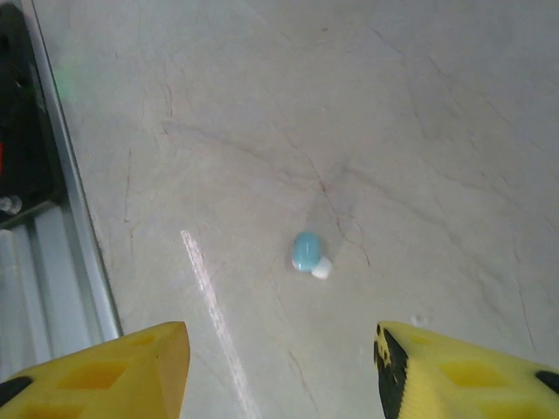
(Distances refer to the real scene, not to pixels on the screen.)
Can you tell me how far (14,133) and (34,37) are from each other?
98mm

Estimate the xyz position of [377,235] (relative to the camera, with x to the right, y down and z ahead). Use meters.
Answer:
(0.058, 0.014, 0.195)

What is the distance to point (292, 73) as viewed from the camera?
231mm

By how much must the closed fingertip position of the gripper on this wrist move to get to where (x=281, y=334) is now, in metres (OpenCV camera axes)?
(0.002, 0.035, 0.100)

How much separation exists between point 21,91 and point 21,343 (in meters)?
0.182

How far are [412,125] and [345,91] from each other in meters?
0.048

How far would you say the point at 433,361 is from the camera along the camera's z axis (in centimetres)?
6.7

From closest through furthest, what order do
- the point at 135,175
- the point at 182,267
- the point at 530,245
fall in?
1. the point at 530,245
2. the point at 182,267
3. the point at 135,175

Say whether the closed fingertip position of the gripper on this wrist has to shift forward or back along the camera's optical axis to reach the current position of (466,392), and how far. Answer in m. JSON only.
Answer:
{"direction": "back", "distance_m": 0.035}

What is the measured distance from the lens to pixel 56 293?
22.7cm

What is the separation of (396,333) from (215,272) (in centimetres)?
14.5

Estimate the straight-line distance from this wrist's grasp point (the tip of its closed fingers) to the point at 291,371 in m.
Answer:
0.109

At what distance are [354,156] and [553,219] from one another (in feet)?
0.360

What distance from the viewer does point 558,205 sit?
0.593ft

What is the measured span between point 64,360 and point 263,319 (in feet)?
0.448

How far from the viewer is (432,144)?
0.660ft

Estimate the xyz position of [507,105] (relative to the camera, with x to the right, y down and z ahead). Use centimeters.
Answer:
(13.5, -6.1, 19.8)

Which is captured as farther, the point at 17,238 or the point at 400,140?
the point at 17,238

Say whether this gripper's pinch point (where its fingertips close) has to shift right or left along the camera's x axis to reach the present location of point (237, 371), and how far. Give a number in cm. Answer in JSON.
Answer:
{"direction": "left", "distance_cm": 2.3}

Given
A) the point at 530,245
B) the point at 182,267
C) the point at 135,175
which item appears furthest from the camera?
the point at 135,175

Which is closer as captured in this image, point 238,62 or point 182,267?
point 182,267

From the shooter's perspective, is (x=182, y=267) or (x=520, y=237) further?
(x=182, y=267)

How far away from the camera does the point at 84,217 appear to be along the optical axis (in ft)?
0.773

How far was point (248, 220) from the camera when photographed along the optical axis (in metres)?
0.213

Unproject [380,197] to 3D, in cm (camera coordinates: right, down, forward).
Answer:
(6.1, -0.8, 20.0)

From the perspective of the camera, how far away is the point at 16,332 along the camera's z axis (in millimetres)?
224

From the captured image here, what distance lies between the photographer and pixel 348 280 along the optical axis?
193 mm
